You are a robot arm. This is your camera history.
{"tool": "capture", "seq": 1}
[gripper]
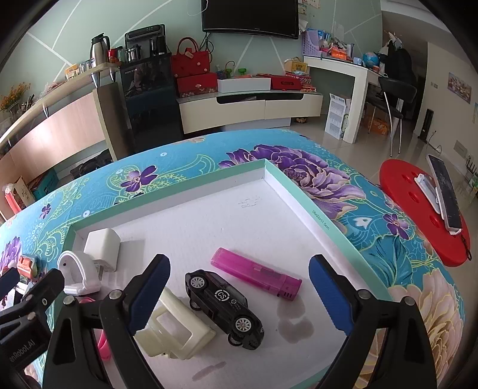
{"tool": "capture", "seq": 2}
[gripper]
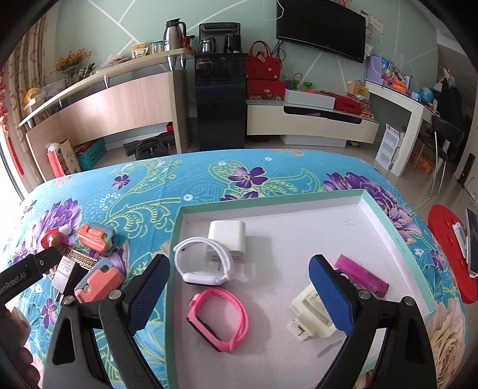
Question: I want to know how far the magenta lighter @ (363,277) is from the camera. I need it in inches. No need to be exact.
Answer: 6 in.

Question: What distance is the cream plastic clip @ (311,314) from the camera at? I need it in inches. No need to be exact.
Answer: 5 in.

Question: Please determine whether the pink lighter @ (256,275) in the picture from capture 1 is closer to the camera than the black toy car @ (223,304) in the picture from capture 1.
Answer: No.

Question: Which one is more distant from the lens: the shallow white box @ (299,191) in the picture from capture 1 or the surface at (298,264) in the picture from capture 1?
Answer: The shallow white box @ (299,191) in the picture from capture 1.

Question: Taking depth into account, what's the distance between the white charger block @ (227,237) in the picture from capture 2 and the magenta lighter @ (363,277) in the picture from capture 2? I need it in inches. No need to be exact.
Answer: 7 in.

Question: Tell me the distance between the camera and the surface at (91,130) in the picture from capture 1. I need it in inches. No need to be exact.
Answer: 37 in.

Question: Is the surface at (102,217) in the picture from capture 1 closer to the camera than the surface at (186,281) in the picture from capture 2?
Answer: No.

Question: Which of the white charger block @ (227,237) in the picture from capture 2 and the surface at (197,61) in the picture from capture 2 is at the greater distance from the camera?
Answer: The surface at (197,61) in the picture from capture 2.

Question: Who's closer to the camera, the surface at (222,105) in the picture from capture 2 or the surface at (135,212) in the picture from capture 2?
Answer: The surface at (135,212) in the picture from capture 2.

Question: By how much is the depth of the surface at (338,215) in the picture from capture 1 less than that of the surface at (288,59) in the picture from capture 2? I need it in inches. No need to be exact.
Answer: 37 in.

